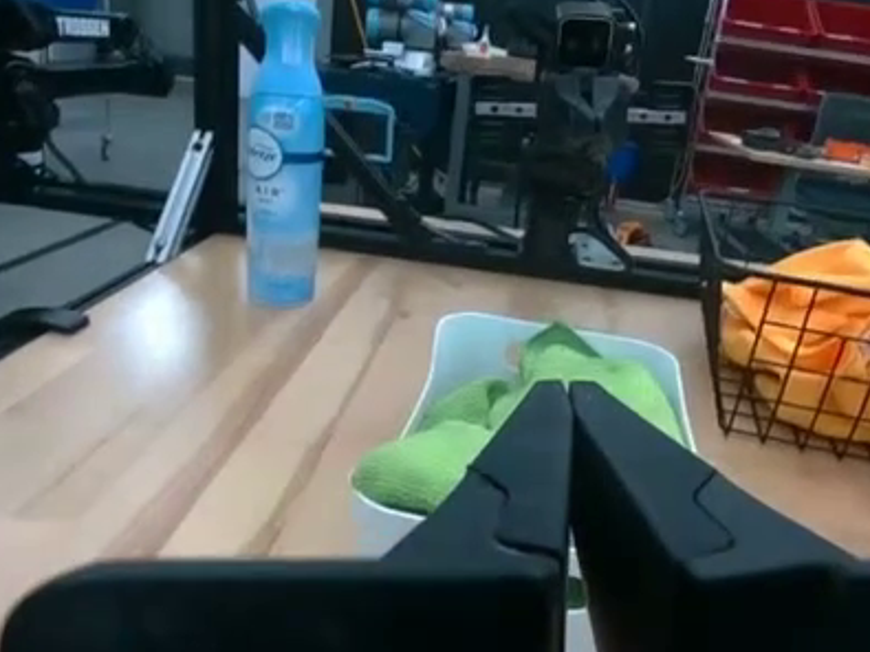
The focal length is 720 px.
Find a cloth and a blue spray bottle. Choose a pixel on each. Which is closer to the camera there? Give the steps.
Cloth: at (866, 364), depth ~ 44.3 cm
Blue spray bottle: at (285, 142), depth ~ 55.0 cm
Compare the depths: 44.3 < 55.0
Closer to the camera: cloth
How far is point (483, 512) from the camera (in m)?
0.066
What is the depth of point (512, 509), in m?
0.067
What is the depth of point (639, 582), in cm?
6.9
